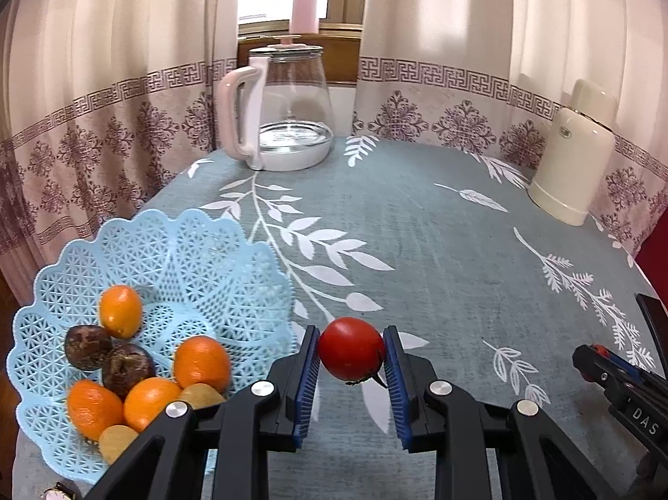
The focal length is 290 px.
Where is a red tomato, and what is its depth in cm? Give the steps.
Pixel: (351, 348)
Endpoints: (337, 377), (365, 321)
Size in pixels = sqrt((365 - 337)^2 + (377 - 321)^2) = 63 px
Actual size: about 2.5 cm
Distance from the camera = focal length * actual size / size in pixels = 290 * 2.5 / 63 = 11.5 cm
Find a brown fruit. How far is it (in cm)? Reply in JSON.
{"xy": [127, 364], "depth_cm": 13.0}
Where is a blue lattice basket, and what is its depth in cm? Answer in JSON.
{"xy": [197, 276], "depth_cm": 21.4}
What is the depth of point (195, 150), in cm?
54.4
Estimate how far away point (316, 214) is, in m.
0.316
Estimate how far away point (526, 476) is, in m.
0.042
